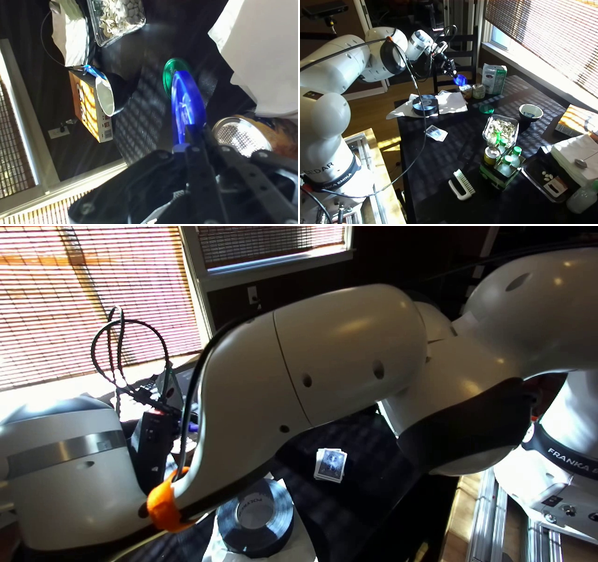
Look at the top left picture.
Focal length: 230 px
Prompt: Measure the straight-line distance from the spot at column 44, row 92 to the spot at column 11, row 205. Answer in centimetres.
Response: I get 75.1 centimetres.

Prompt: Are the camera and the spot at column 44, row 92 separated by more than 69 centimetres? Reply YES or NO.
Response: YES.

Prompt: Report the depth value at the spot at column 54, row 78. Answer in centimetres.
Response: That's 169.9 centimetres.

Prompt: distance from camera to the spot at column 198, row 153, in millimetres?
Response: 121 millimetres.

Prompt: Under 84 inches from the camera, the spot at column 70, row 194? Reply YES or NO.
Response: YES.

